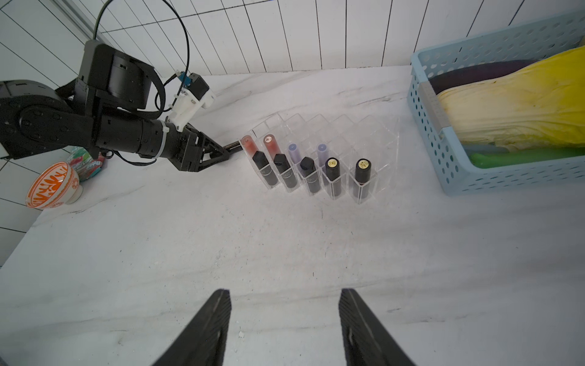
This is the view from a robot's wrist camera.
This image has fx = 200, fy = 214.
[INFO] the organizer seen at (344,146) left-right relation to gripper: Right
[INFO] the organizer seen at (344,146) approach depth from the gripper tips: 30.7 cm
